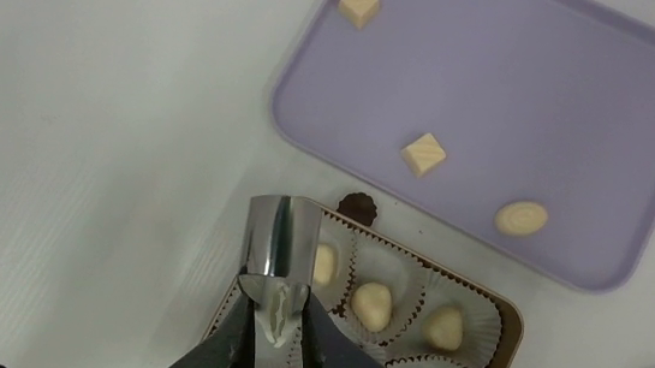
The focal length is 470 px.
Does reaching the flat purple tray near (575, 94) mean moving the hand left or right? Right
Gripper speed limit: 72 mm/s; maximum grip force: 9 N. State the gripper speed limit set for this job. 72 mm/s
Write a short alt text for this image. A gripper hovers over a box of pale pieces beside a purple tray on a white surface.
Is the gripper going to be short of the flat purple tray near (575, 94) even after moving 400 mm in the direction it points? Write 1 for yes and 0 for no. 0
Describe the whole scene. A gripper with a shiny metal part and black fingers reaches over a box with a divided plastic insert holding pale pieces. Next to it, a flat purple tray holds two pale wood-like cubes and a pale oval piece. A small dark brown scalloped item sits between them on a white surface.
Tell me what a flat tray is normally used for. Holding or carrying items
